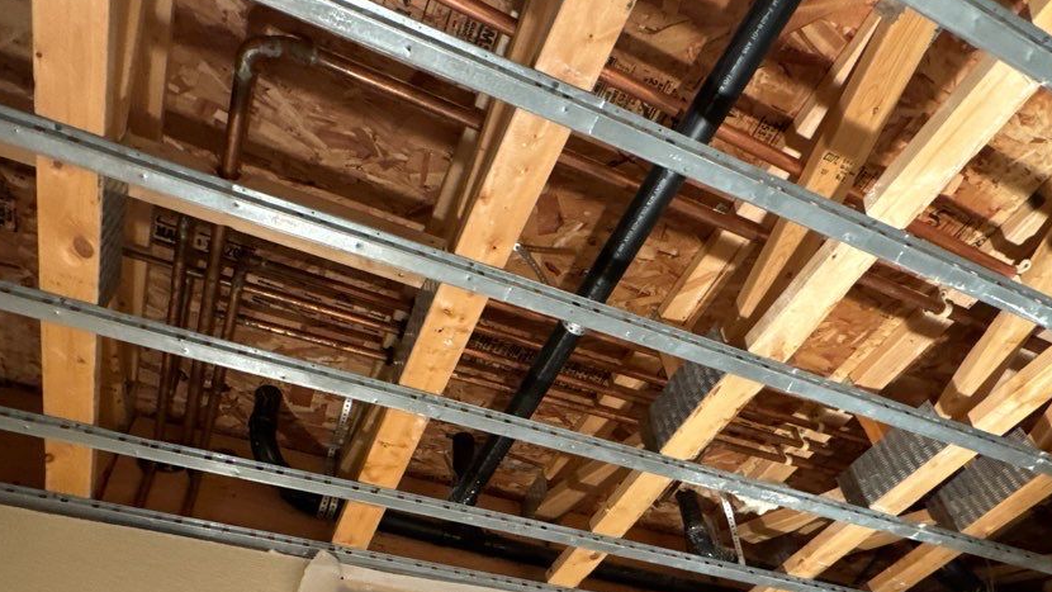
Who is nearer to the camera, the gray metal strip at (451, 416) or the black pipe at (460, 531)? gray metal strip
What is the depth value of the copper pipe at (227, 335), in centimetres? 233.3
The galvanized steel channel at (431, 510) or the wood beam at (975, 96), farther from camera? galvanized steel channel
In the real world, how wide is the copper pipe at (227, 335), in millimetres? 20
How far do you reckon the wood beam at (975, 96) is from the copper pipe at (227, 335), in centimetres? 161.3
